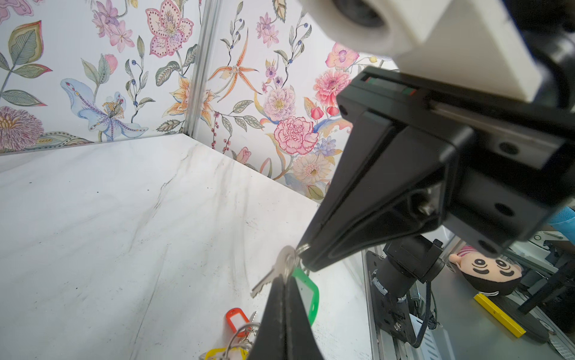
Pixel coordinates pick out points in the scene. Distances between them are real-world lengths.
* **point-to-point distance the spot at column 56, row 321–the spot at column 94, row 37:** 528 millimeters
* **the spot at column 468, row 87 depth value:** 83 millimeters
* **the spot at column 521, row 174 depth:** 76 millimeters
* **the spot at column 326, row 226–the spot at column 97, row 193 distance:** 454 millimeters
